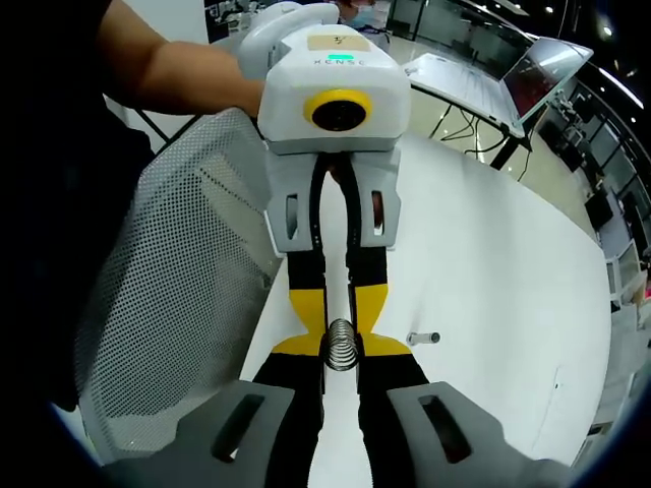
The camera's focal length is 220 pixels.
how far away is the spot at pixel (221, 176) from the spot at pixel (214, 241)
I need it in cm. A rough figure will do. Number only. -> 7
how far away is the spot at pixel (161, 296) from the spot at pixel (392, 112)
I need it in cm. A rough figure will do. Number only. -> 22
how far away is the spot at pixel (199, 218) from the spot at pixel (277, 280)
I need it in cm. A rough figure will do. Number only. -> 12
Find the distance between the spot at pixel (199, 218) and the camera. I need it in cm. A rough figure will do. Number only. -> 18
Which of the spot at pixel (221, 176) and the spot at pixel (392, 112) is the camera farther from? -> spot at pixel (221, 176)
What's the depth of the spot at pixel (200, 230) in this frame? I need it in cm. A rough figure will do. Number only. -> 19
